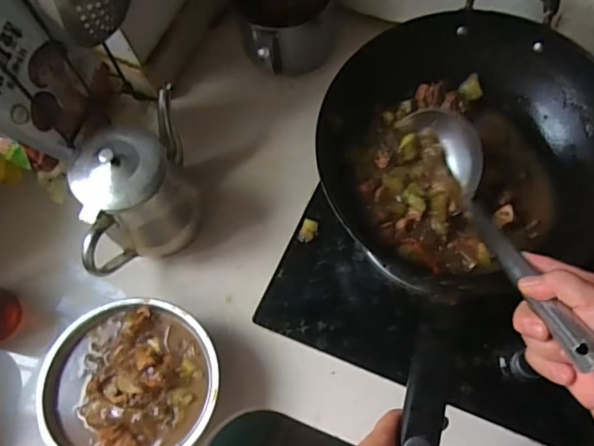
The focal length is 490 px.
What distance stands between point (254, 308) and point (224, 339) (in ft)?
0.169

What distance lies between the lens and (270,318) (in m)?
0.593

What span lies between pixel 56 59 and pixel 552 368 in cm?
58.2

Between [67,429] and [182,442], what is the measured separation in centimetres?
12.7

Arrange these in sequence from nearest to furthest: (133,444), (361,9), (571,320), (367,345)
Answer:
(571,320), (133,444), (367,345), (361,9)

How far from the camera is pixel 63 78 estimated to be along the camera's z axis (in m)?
0.606

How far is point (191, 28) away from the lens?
749 mm

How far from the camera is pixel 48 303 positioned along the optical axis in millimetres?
757

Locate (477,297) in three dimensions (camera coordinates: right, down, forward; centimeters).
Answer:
(21.5, 8.9, 55.1)

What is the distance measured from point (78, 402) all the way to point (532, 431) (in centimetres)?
50.1

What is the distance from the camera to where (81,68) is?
24.45 inches

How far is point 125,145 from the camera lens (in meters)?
0.555

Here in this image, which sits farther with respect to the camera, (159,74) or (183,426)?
(159,74)

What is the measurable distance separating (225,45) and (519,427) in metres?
0.638

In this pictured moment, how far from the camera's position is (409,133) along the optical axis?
22.09 inches

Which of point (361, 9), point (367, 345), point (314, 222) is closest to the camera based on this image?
point (367, 345)

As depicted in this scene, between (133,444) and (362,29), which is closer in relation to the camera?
(133,444)

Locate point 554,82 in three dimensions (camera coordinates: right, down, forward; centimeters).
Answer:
(29.0, -15.4, 54.6)

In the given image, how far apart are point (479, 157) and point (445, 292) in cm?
15.9

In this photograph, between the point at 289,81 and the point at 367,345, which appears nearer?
the point at 367,345

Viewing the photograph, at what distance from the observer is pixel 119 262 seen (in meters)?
0.608

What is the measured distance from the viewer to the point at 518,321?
0.347m

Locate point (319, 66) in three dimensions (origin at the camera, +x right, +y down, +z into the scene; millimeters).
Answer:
(39, -215, 739)
